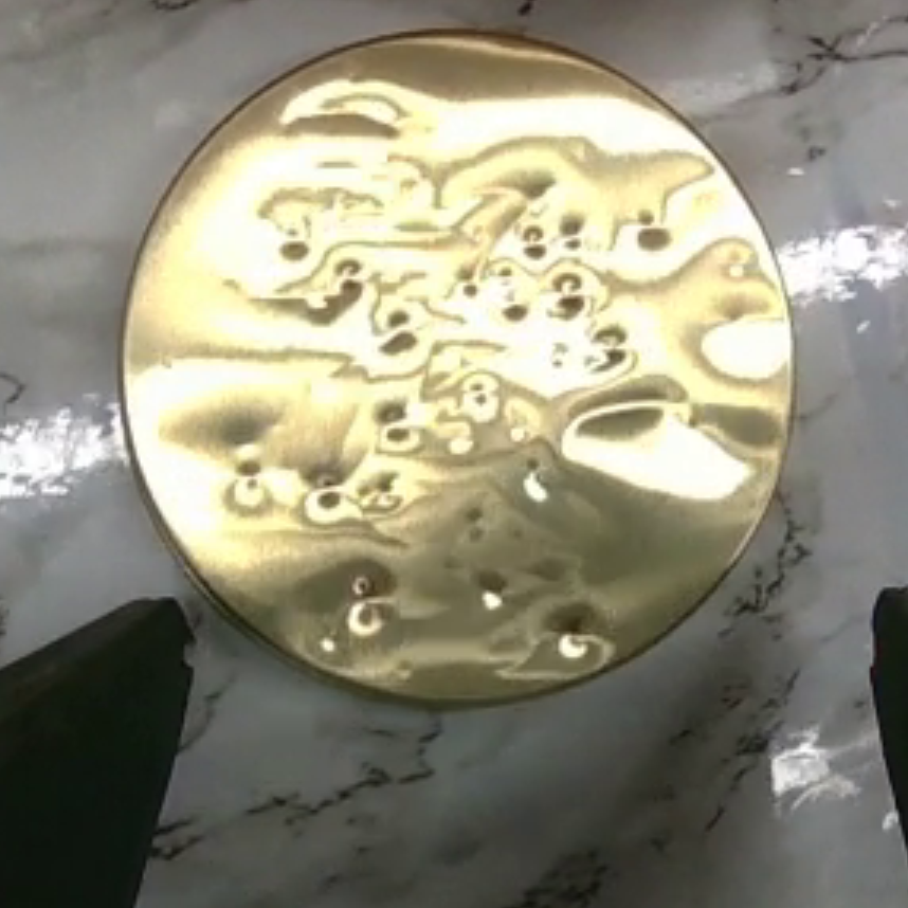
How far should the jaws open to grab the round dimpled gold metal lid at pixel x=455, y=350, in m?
0.082 metres

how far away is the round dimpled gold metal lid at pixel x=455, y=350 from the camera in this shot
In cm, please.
15.1 centimetres

